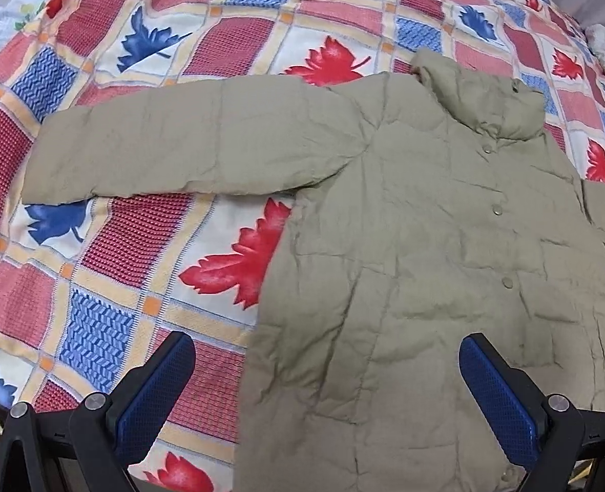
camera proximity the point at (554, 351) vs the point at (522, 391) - The point at (522, 391).
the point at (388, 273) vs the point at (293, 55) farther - The point at (293, 55).
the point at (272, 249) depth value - 13 in.
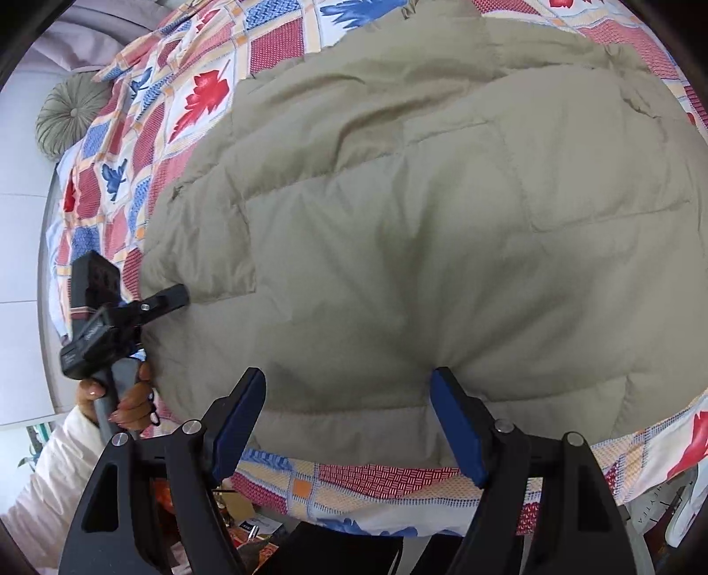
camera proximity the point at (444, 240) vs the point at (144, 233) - The point at (444, 240).
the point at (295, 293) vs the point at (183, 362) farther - The point at (183, 362).
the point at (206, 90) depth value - 12 in.
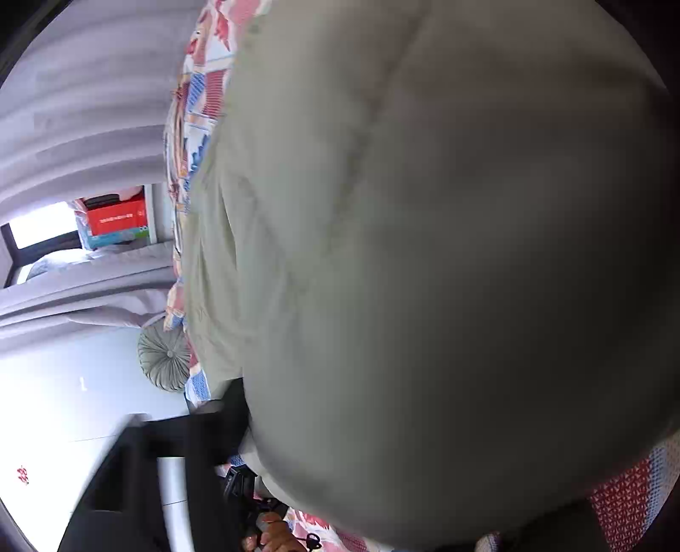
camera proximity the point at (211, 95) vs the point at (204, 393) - The point at (211, 95).
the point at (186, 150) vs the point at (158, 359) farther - The point at (158, 359).
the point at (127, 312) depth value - 38 in.
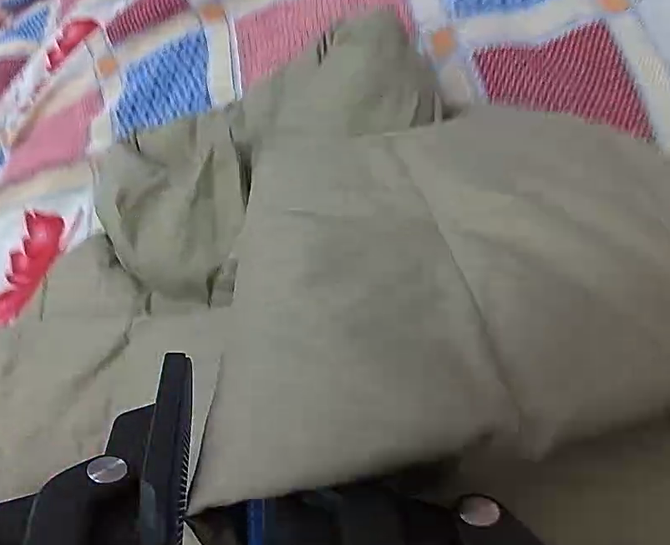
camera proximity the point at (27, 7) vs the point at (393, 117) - The point at (393, 117).
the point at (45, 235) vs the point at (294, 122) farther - The point at (45, 235).
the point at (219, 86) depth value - 15 in.
